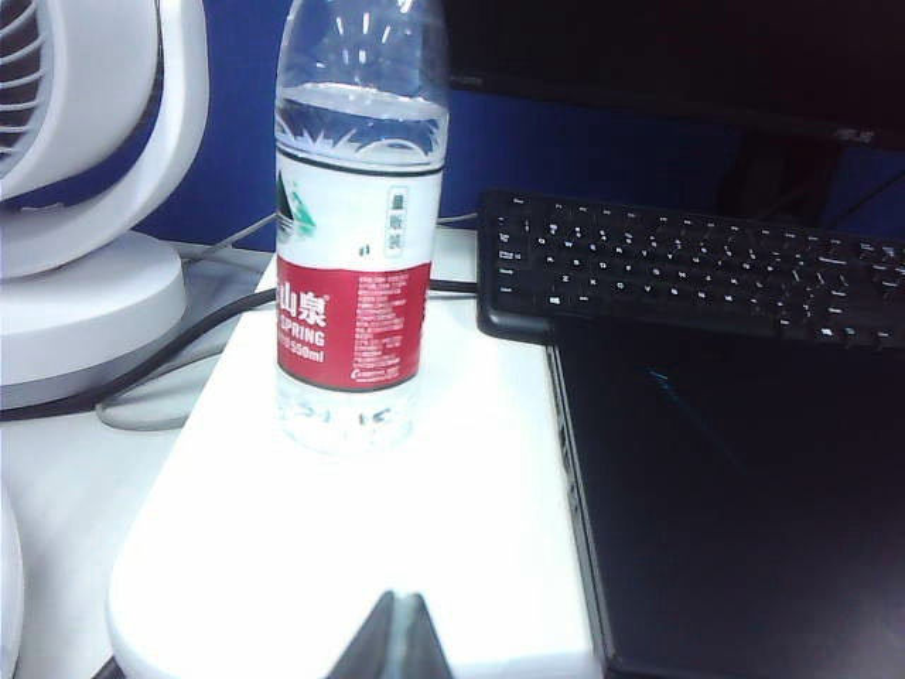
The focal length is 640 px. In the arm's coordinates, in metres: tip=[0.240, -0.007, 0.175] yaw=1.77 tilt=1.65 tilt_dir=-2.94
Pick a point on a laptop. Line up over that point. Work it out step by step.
Laptop: pixel (737, 463)
Where the gripper would land: below the picture
Offset right in the picture ~ 0.140 m
Offset up in the picture ~ 0.172 m
Picture right, in the arm's axes = (cos(yaw), sin(yaw)) = (cos(1.77), sin(1.77)) = (-0.198, 0.980)
Picture up, in the arm's axes = (-sin(yaw), cos(yaw)) = (-0.980, -0.198)
Move = offset right * picture right + offset up * picture up = 0.140 * (-0.198, 0.980) + 0.172 * (-0.980, -0.198) = (-0.196, 0.103) m
Goal = tip + move = (0.240, -0.007) + (-0.196, 0.103) = (0.044, 0.096) m
Distance to move = sqrt((-0.196)**2 + 0.103**2) = 0.221 m
Lined up already (within 0.02 m)? 0.221 >= 0.02, so no
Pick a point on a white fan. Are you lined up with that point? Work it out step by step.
White fan: pixel (92, 290)
Where the gripper would land: below the picture
Offset right in the picture ~ -0.206 m
Offset up in the picture ~ 0.288 m
Picture right, in the arm's axes = (cos(yaw), sin(yaw)) = (cos(1.77), sin(1.77)) = (-0.198, 0.980)
Picture up, in the arm's axes = (-sin(yaw), cos(yaw)) = (-0.980, -0.198)
Move = offset right * picture right + offset up * picture up = -0.206 * (-0.198, 0.980) + 0.288 * (-0.980, -0.198) = (-0.241, -0.259) m
Goal = tip + move = (0.240, -0.007) + (-0.241, -0.259) = (-0.001, -0.266) m
Distance to move = sqrt((-0.241)**2 + (-0.259)**2) = 0.354 m
Lined up (within 0.02 m)? 0.354 >= 0.02, so no
